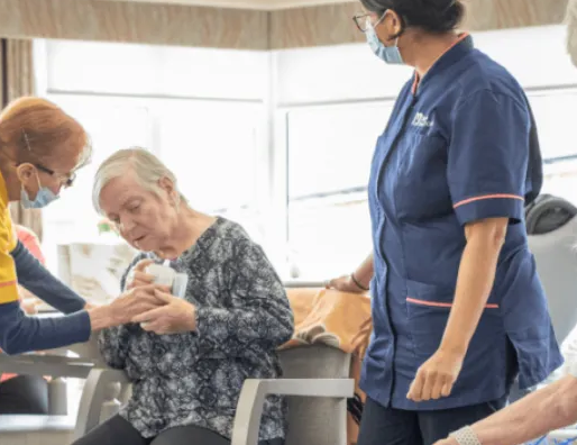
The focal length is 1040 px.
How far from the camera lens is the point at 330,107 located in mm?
6696

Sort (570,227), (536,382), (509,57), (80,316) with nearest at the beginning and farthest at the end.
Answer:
1. (536,382)
2. (80,316)
3. (570,227)
4. (509,57)

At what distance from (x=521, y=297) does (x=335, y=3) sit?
5.04m

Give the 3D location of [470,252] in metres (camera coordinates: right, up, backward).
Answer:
(0.29, -0.05, -1.68)

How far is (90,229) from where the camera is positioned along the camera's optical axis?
21.3 feet

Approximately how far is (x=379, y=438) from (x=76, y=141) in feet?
3.45

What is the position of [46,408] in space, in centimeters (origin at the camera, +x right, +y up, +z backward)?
(-71, -54, -306)

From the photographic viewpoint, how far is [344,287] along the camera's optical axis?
96.0 inches

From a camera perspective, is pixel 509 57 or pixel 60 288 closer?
pixel 60 288

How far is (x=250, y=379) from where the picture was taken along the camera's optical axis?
2.24 m

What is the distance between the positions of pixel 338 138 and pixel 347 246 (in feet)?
2.28

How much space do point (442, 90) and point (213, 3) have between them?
511 cm

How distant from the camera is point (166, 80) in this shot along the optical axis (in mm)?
6698

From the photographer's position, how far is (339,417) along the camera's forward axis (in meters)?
2.41

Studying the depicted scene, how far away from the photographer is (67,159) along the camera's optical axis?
2428 mm

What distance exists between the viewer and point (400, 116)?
187 centimetres

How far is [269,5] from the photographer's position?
684cm

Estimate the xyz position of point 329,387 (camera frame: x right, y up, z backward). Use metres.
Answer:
(0.09, -0.37, -2.34)

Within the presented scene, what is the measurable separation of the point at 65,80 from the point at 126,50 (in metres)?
0.44

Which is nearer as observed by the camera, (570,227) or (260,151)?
(570,227)

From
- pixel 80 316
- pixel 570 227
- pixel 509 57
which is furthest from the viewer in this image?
pixel 509 57

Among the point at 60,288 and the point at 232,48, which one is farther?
the point at 232,48

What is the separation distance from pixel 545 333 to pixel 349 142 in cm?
494
